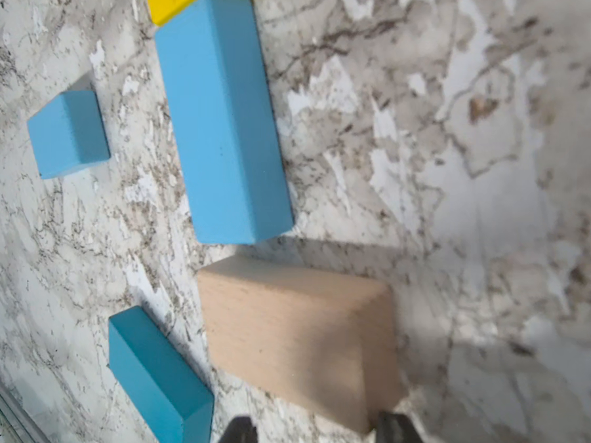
Question: How far away does the point at (x=541, y=204) sit from the point where this was shot?
A) 7.5 cm B) 2.3 cm C) 4.1 cm
Answer: A)

Question: Looking from the camera, how much further away is the point at (x=130, y=13) than the tan bare-wood rectangular block seen at (x=300, y=341)?
A) 5.2 cm B) 3.0 cm
Answer: A)

Question: Please give distance of the point at (x=130, y=13) from the tan bare-wood rectangular block seen at (x=300, y=341).
A) 6.1 cm B) 12.5 cm C) 51.7 cm D) 25.4 cm
Answer: B)

Question: Looking at this photo, what's the depth of the point at (x=273, y=217)?
A) 11.4 cm B) 5.9 cm C) 3.1 cm D) 21.9 cm
Answer: A)

Question: Which is farther out, the point at (x=470, y=23) or the point at (x=246, y=316)?
A) the point at (x=470, y=23) B) the point at (x=246, y=316)
Answer: B)

